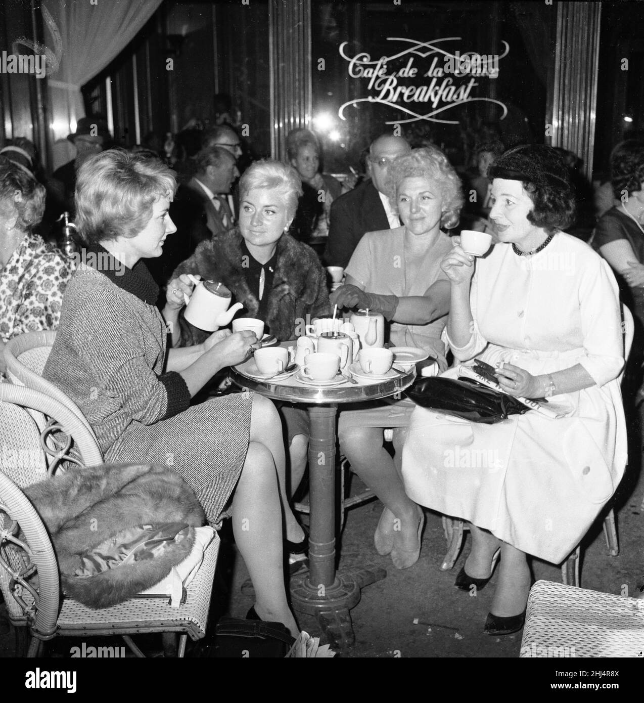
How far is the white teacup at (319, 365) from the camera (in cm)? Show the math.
Edges: (304, 367), (339, 367)
True size: about 11.1 cm
Apparent size = 339 - 304 = 35 px
Focal length: about 730 px
Distance from the camera = focal length * true size / apparent size = 730 * 11.1 / 35 = 231.5 cm
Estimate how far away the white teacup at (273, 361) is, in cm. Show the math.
Edges: (254, 361), (288, 361)
True size: about 11.1 cm
Apparent size = 288 - 254 = 34 px
Distance from the camera = focal length * true size / apparent size = 730 * 11.1 / 34 = 238.3 cm
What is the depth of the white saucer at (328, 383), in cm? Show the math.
Edges: (295, 377), (348, 381)
True size: about 16.8 cm
Apparent size = sqrt((348 - 295)^2 + (381 - 377)^2) = 53 px
Distance from the camera = focal length * true size / apparent size = 730 * 16.8 / 53 = 231.4 cm
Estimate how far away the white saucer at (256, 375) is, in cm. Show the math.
Edges: (236, 366), (296, 371)
True size: about 20.2 cm
Apparent size = sqrt((296 - 236)^2 + (371 - 366)^2) = 60 px
Distance from the camera = focal length * true size / apparent size = 730 * 20.2 / 60 = 245.8 cm
